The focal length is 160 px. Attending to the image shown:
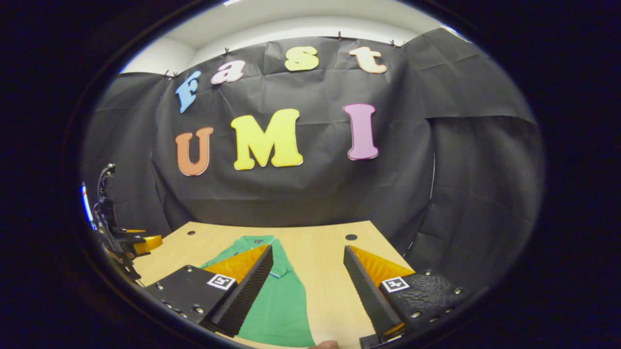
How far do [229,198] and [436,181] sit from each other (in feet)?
3.706

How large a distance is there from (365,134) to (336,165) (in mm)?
223

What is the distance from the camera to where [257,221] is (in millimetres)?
750

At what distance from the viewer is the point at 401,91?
2.107ft

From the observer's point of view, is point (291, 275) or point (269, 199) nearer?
point (291, 275)

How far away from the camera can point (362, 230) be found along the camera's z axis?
64.4 cm

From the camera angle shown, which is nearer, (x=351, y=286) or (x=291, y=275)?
(x=351, y=286)

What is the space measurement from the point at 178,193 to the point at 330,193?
91.7 cm

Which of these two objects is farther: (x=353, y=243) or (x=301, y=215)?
(x=301, y=215)

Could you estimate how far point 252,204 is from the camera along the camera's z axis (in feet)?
2.399

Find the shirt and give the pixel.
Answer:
(281,305)

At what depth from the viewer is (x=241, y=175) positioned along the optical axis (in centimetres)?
71.4

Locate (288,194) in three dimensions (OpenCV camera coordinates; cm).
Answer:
(-11.0, 8.4, 72.6)

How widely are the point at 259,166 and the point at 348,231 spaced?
0.540 meters

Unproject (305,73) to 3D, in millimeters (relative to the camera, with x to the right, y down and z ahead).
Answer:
(-31, -661, 671)

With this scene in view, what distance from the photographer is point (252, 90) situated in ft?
2.199

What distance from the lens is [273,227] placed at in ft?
2.473

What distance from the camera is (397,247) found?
795mm
